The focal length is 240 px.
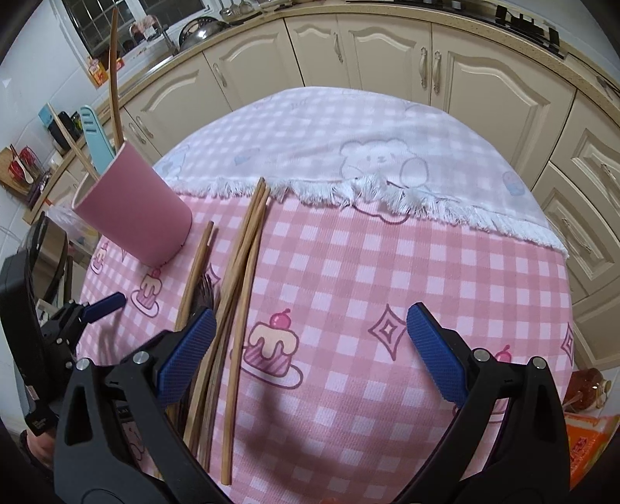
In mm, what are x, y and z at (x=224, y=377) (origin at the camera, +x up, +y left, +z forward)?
(-99, 62, 141)

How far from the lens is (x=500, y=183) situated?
16.0cm

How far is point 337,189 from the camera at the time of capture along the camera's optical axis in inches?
7.50

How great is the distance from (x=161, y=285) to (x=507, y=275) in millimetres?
293

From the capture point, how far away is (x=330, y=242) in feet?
0.577

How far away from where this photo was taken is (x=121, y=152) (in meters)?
0.133

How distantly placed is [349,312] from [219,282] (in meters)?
0.105

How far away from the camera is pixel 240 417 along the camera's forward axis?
12.4cm

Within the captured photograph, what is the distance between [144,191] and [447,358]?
0.228 meters

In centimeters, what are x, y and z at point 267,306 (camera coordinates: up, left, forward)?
(-4.8, 3.1, 16.2)

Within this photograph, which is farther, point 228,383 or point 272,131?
point 272,131

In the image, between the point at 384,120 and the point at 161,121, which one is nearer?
the point at 384,120

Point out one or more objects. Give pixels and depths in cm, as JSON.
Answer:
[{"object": "pink checked cake-print tablecloth", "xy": [387, 271], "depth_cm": 15.5}]

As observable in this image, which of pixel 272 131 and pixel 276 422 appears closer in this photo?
pixel 276 422

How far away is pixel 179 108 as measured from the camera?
87.4 centimetres

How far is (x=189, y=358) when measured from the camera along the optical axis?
80 mm

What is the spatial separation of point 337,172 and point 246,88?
3.675ft

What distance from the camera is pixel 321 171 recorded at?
209 millimetres
